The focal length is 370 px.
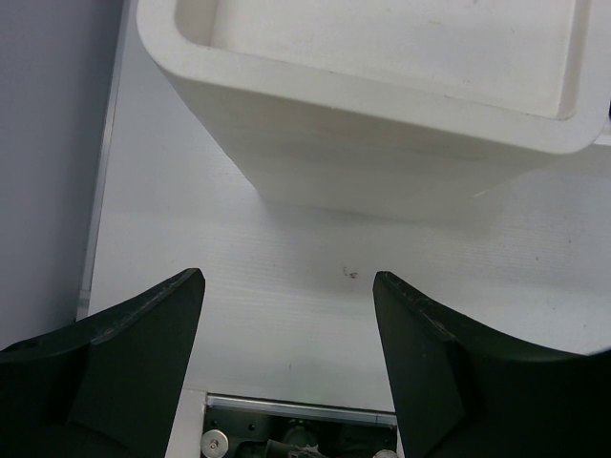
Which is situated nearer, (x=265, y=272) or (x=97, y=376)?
(x=97, y=376)

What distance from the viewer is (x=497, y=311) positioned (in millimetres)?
385

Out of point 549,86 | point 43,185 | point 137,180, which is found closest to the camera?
point 549,86

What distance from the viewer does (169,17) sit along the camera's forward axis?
0.446 feet

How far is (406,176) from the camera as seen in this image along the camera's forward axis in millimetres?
222

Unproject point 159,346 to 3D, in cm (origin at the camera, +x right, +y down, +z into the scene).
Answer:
(-4.0, 3.2, 10.5)

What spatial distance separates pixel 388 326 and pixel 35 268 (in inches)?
14.91

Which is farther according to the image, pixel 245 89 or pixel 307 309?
pixel 307 309

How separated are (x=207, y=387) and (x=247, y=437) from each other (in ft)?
0.221

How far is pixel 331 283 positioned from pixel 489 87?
262mm

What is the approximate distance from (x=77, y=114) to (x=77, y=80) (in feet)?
0.117

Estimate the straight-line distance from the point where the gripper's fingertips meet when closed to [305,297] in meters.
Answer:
0.249

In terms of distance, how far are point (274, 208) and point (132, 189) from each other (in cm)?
15.9

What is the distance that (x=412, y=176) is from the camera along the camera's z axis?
21.9 centimetres

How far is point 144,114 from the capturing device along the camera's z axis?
0.417 m

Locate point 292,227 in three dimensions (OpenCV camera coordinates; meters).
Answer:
(-0.009, -0.008, 0.400)

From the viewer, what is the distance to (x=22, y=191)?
344 mm

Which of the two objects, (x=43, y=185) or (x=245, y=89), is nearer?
(x=245, y=89)

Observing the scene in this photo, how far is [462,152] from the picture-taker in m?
0.165

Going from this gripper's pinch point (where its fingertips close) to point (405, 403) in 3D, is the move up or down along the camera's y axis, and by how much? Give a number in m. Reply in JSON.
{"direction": "down", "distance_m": 0.032}

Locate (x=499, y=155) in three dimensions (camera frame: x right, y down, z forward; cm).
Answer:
(8.7, -3.5, 16.1)

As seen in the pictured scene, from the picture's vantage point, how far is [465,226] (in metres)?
0.393

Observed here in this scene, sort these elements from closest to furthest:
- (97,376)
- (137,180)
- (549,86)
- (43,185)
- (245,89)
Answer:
(97,376) → (245,89) → (549,86) → (43,185) → (137,180)

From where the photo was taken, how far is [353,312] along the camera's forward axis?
390 mm

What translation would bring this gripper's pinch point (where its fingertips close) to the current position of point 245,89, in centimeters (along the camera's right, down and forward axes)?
(-1.5, -7.2, -1.0)

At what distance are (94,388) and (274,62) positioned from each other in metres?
0.121

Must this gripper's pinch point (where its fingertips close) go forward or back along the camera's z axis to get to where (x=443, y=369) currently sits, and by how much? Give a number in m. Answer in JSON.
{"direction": "back", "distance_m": 0.070}
